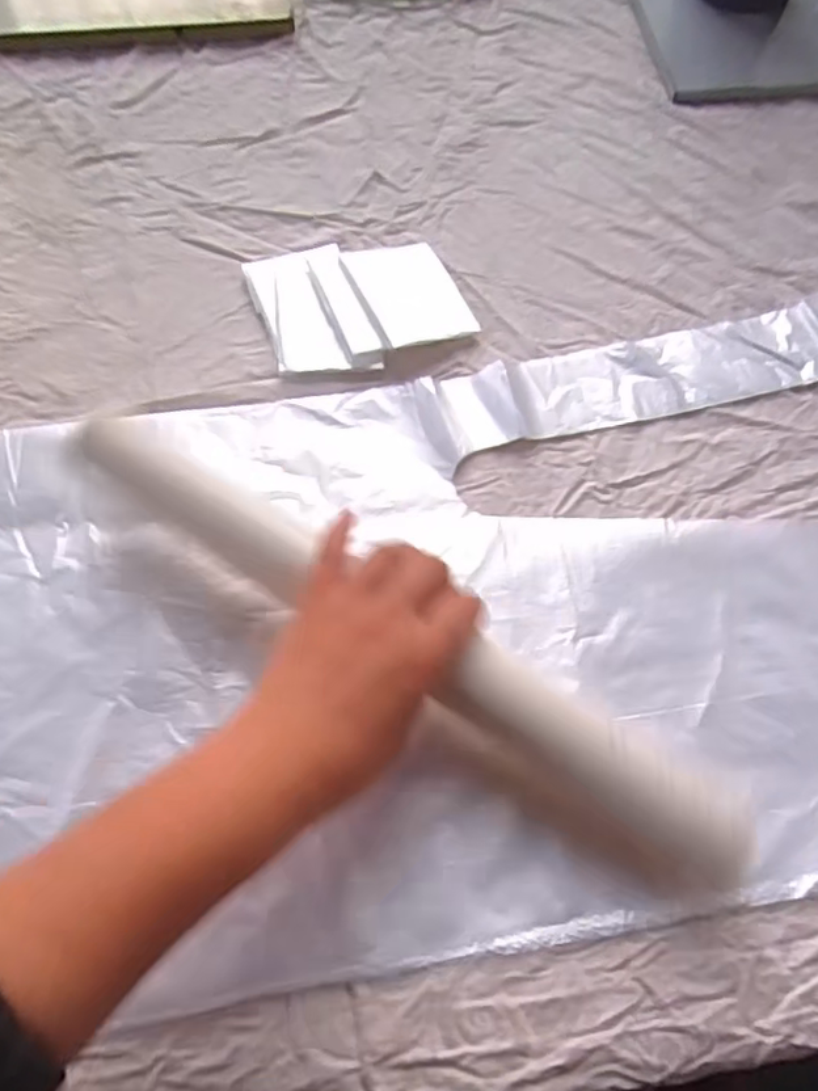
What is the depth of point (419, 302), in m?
0.474
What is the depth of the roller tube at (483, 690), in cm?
36.1
